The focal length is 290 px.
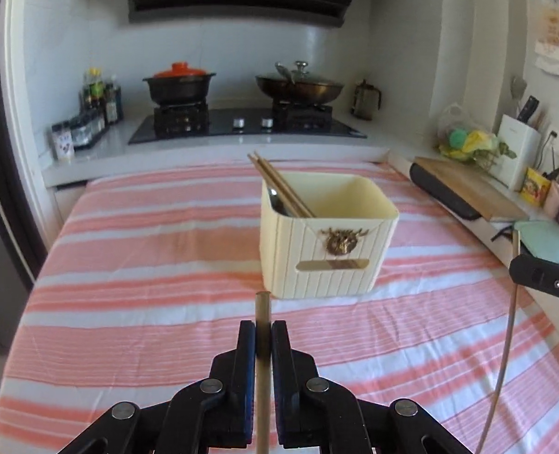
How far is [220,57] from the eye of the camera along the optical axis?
1.057 metres

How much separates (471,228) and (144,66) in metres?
1.276

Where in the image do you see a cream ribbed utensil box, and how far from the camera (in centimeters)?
[328,247], 32.3 centimeters

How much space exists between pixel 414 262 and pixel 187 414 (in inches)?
18.52

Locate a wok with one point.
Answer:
(300, 85)

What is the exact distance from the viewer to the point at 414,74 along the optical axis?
92.7 centimetres

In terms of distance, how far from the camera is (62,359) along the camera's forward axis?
0.237 metres

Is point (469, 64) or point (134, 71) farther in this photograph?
point (134, 71)

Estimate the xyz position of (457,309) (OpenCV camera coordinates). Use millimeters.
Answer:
(278, 119, 368)

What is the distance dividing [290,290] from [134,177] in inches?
20.28

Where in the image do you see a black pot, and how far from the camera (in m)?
(180, 85), 0.789 m

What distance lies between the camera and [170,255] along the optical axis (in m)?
0.412

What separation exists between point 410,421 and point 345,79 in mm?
1443

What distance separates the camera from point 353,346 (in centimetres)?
31.1

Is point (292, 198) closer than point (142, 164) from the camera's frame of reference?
Yes

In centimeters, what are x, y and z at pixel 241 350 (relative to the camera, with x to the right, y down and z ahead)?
(-1.3, 4.3, 9.4)

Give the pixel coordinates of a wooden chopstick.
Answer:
(261, 413)

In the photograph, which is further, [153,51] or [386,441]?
[153,51]

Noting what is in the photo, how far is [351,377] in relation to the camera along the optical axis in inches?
10.82

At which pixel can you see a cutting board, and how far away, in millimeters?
[471,191], 590 millimeters

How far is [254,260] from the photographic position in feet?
1.396

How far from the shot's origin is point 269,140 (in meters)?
0.762
